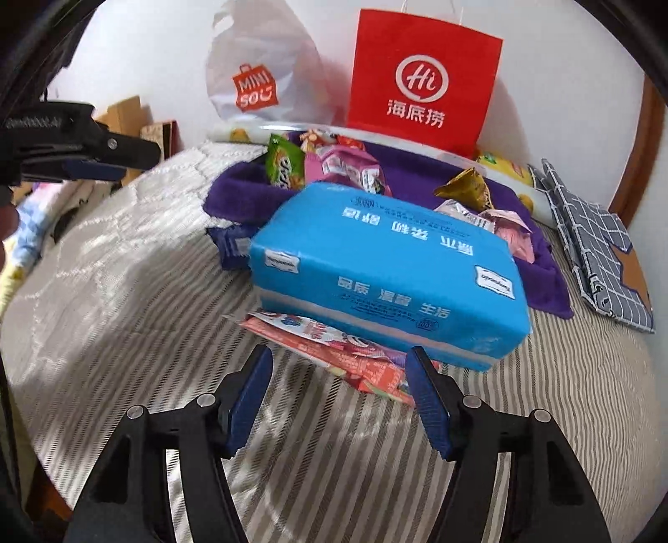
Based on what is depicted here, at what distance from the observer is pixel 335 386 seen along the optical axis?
0.436ft

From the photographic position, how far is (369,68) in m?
0.303

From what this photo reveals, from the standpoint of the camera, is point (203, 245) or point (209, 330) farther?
point (203, 245)

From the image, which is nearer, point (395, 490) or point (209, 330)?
point (395, 490)

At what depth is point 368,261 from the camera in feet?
0.393

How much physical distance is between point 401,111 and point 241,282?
368mm

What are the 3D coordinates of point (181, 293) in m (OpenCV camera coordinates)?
(-0.116, 0.006, 0.164)

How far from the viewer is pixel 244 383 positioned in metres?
0.079

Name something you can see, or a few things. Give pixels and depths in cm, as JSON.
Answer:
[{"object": "big blue soft tissue pack", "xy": [388, 267], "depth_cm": 11.8}]

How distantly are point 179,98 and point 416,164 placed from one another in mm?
717

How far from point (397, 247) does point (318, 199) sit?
0.058 meters

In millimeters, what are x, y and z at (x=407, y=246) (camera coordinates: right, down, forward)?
(35, -20, 128)

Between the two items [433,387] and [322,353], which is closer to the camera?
[433,387]

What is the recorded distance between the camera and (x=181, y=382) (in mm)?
121

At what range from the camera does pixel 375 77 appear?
1.022ft

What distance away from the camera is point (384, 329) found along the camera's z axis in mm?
136

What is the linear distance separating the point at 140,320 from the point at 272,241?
12.0 centimetres

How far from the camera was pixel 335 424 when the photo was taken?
119 mm
